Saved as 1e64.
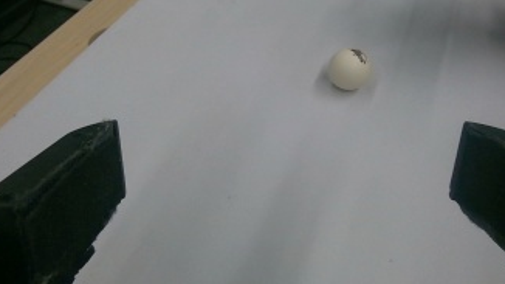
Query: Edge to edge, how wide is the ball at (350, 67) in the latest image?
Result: roughly 4.2 centimetres
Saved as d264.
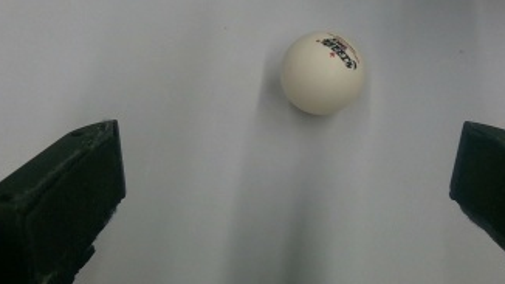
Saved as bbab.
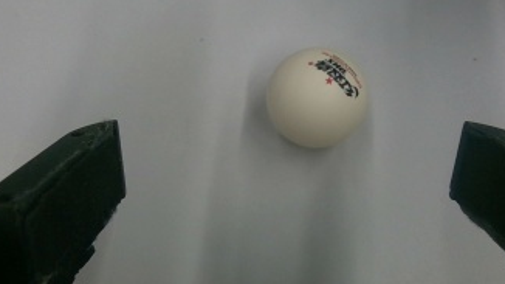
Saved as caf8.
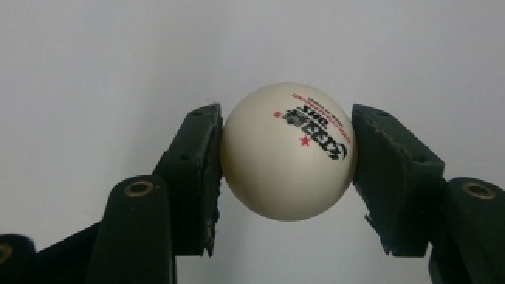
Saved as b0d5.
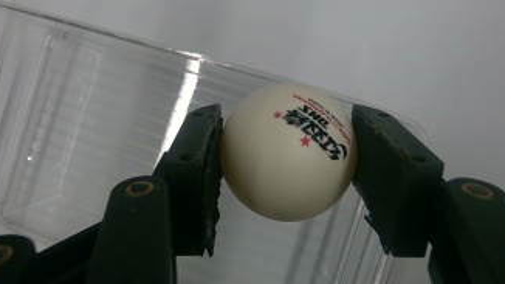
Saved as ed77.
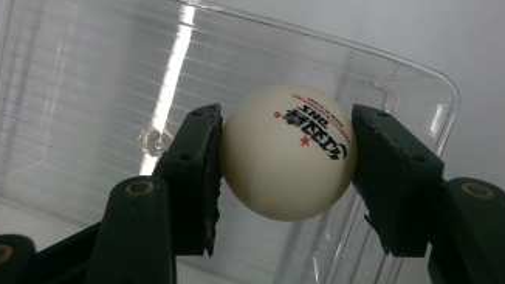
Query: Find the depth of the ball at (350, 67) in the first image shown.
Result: It's roughly 30.5 centimetres from the lens.
